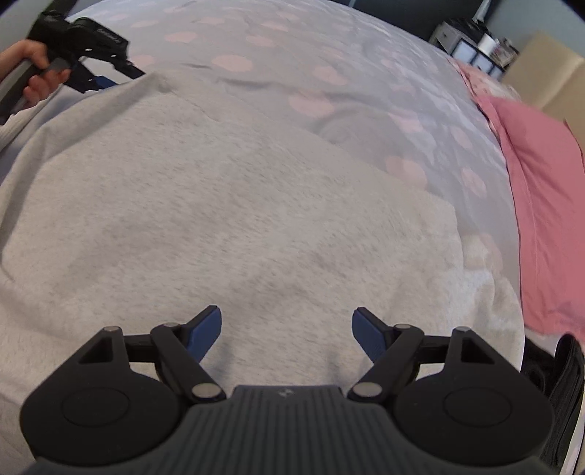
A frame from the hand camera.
> Where along the depth axis is the spot at column 283, row 223, counting from the camera? Measure in cm. Just the number.
26.2
> What's the distance from my viewpoint to the spot at column 436, row 34? Measure in cm. Just the number.
126.5
> Camera distance of the spot at column 116, row 238? Measure in cm. Just the number.
21.4
> How far is the spot at column 362, row 87 from me, looking through this camera? Measure in cm. Just the number.
45.1
> Tell me the distance from the viewpoint to the spot at column 252, row 160. Measure in cm. Just the number.
29.0
